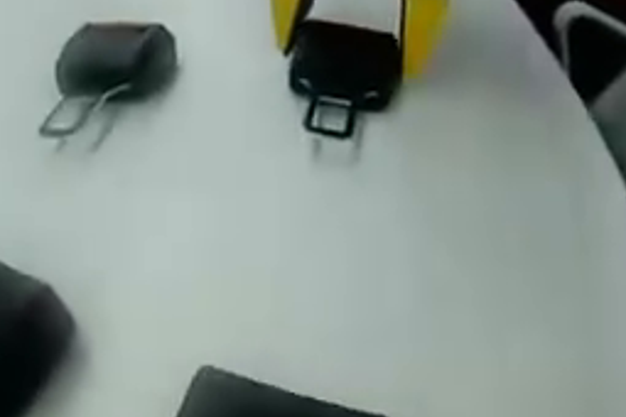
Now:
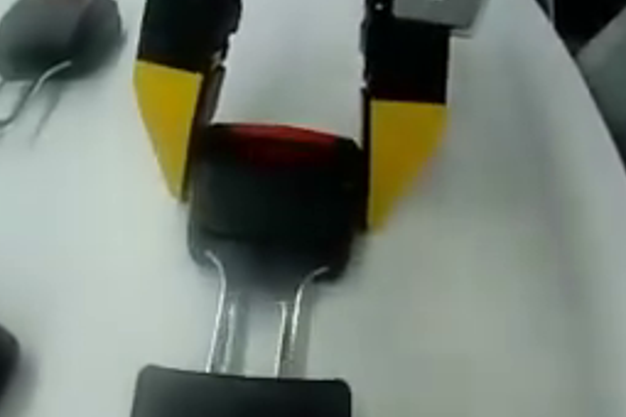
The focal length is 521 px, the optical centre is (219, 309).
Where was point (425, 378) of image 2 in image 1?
[456, 382]
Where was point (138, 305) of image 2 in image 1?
[193, 303]
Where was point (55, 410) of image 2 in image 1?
[108, 394]
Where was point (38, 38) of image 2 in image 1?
[101, 59]
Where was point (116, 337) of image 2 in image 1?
[171, 330]
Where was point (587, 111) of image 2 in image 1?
[600, 158]
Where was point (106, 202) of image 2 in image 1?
[164, 212]
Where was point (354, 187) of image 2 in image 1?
moved
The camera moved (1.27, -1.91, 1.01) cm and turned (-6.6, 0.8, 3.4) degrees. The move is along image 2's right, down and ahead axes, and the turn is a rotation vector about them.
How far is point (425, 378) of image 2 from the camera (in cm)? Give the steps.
In image 1: (456, 382)
Lens distortion: too large to triangulate
Depth ~ 14.1 cm
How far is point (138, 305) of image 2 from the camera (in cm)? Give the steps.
In image 1: (193, 303)
Lens distortion: small
Corrected for the turn = (193, 303) rotated by (6.6, -0.8, -3.4) degrees = (183, 244)
Disparity in y = 244 - 305 = -61 px
Pixels from centre = 244 - 309 = -65 px
Depth = (focal length * move down - pixels from centre * move ahead) / disparity = (521 * (-1.91) - (-65) * 1.01) / (-61) = (-995.11 - (-65.65)) / (-61) = -929.46 / (-61) = 15.2 cm
